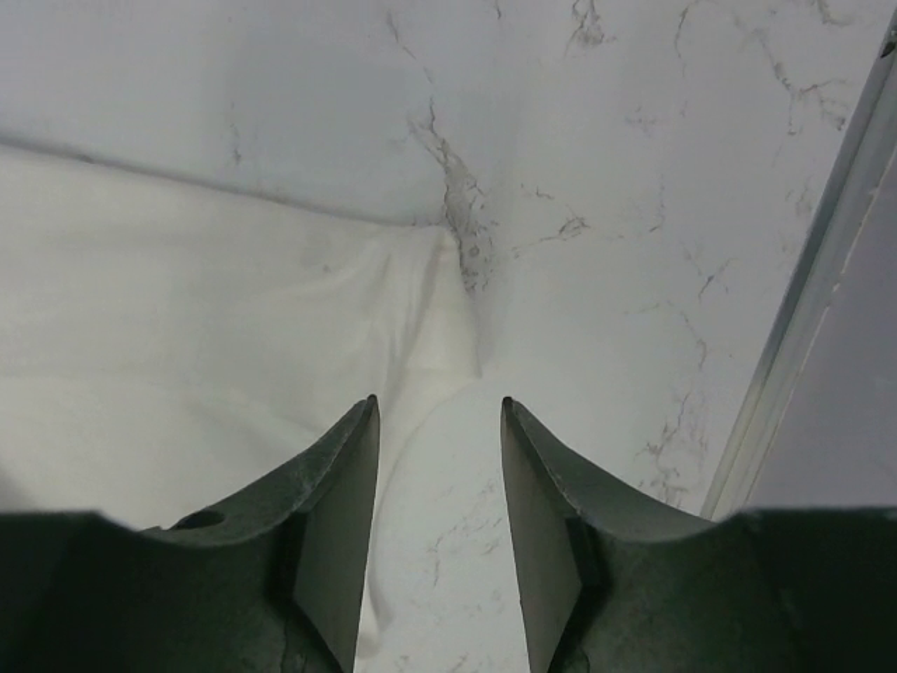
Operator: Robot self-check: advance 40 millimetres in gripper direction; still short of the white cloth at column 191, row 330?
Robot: Yes.
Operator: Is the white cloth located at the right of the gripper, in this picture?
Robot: No.
